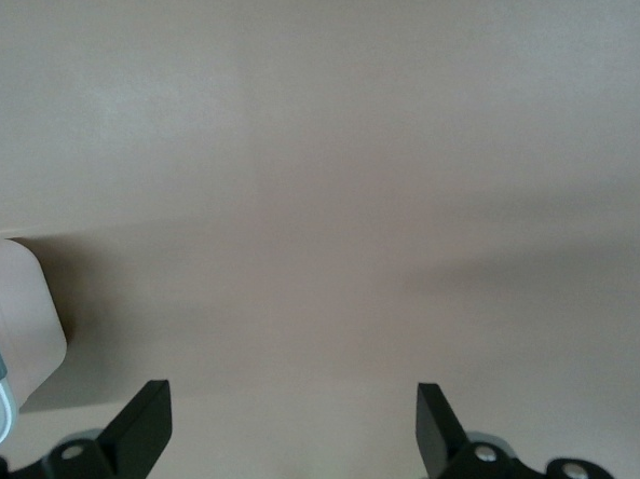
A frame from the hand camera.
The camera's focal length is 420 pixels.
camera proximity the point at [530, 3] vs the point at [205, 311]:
The point at [530, 3]
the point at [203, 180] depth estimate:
524 millimetres
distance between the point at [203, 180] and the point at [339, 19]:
248 millimetres
